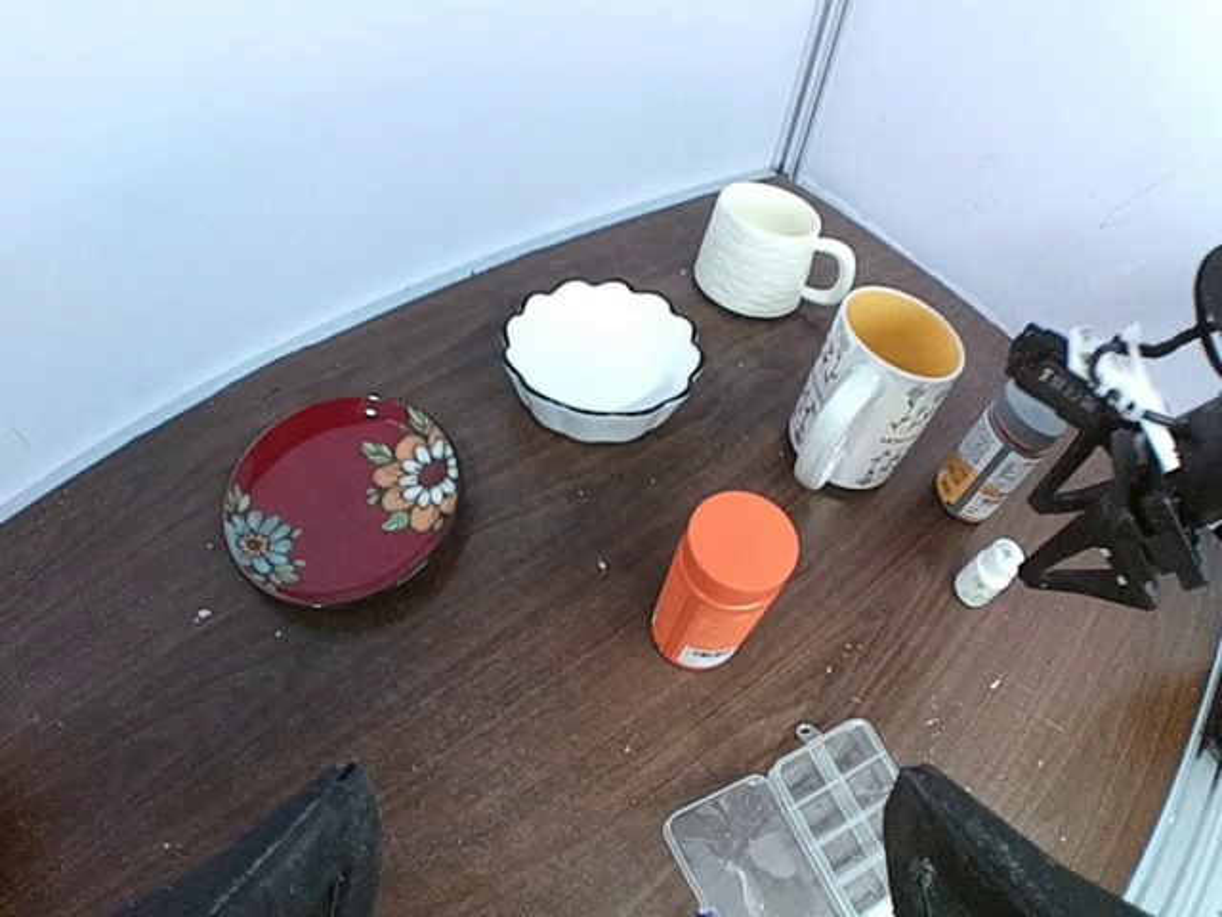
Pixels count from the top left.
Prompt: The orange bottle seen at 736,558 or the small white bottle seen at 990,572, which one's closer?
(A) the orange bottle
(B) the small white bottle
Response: (A)

